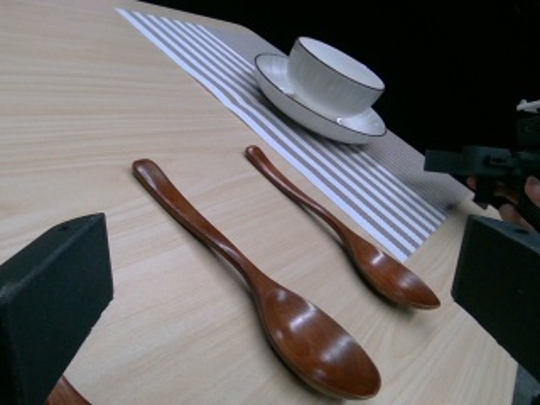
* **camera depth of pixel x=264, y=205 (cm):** 27.0
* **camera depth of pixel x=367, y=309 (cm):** 23.5
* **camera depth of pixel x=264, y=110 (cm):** 40.5
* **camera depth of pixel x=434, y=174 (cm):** 51.7
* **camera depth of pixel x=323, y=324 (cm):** 18.9
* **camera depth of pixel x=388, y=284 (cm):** 24.7
